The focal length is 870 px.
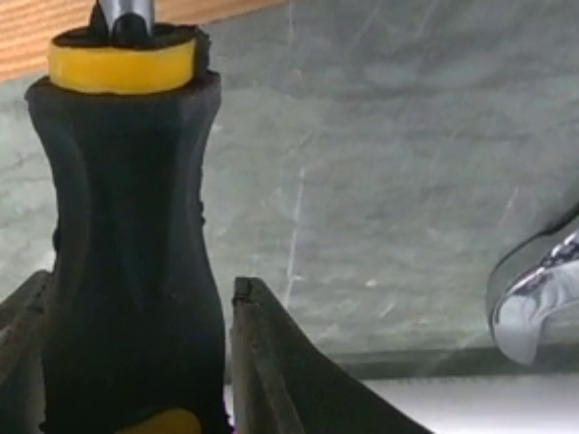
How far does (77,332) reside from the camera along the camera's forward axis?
0.101 m

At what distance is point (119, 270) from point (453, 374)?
16.6 cm

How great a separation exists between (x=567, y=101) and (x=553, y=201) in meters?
0.029

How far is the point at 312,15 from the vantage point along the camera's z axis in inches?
6.20

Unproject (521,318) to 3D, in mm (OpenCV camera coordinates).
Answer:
(55, 24, 220)

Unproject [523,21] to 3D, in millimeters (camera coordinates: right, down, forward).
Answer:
(41, -35, 162)

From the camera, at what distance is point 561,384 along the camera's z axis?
0.757ft

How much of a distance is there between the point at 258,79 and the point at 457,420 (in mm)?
111

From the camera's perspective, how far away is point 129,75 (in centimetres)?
9.4

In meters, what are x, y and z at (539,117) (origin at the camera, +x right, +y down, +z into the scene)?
(0.049, -0.020, 0.180)

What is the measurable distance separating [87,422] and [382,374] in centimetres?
15.5

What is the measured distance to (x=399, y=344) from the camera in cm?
23.7

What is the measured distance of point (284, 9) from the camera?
15.6cm

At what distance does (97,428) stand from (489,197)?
11.9 cm

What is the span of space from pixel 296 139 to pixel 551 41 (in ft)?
0.168

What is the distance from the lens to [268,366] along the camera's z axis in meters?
0.102

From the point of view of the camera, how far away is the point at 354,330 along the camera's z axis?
9.08 inches

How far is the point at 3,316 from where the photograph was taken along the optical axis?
0.116 meters

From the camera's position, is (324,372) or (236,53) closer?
(324,372)
